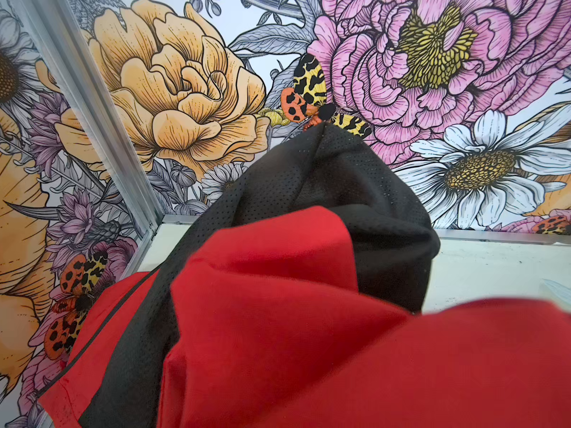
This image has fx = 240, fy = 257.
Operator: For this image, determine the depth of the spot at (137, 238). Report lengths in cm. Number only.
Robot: 51.9
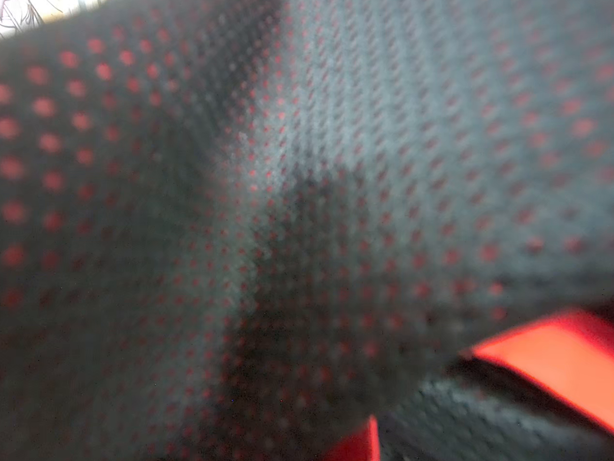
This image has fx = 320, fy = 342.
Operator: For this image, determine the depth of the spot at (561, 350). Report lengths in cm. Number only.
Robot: 6.4
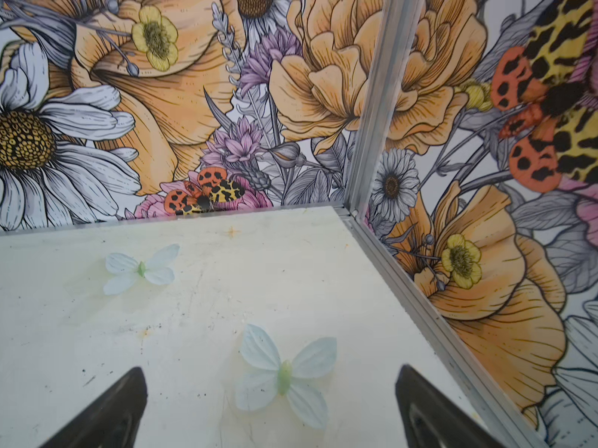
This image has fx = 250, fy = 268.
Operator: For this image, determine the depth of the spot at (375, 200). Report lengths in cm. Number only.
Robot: 51.7
